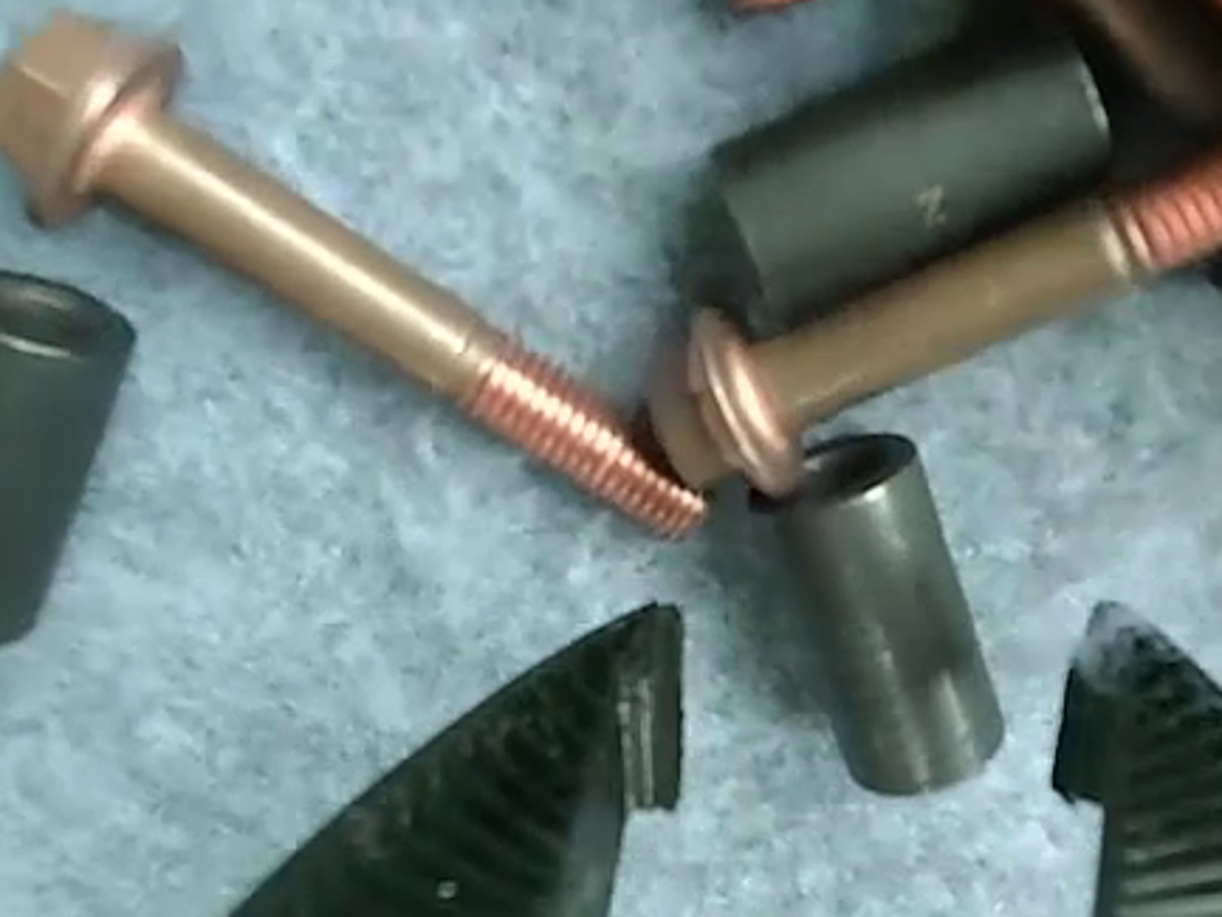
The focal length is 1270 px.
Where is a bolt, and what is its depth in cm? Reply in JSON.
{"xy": [328, 255], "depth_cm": 12.0}
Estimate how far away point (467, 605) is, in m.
0.139
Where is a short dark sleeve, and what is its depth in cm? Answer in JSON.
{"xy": [890, 610], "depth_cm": 12.3}
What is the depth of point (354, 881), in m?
0.087
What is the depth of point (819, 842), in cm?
14.8
